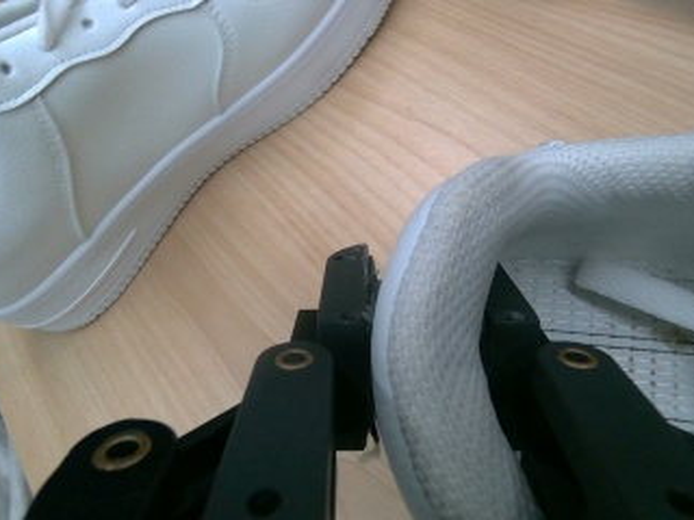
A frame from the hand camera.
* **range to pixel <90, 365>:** 0.24 m
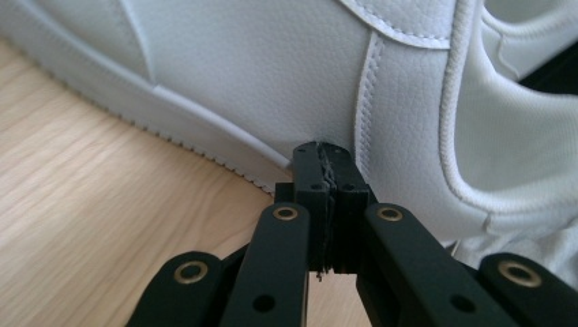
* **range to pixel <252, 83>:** 0.11 m
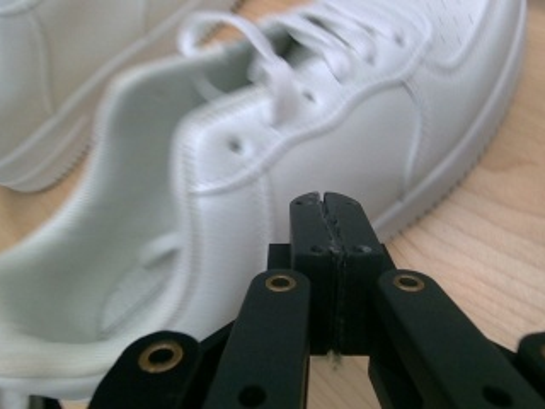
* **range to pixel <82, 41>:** 0.24 m
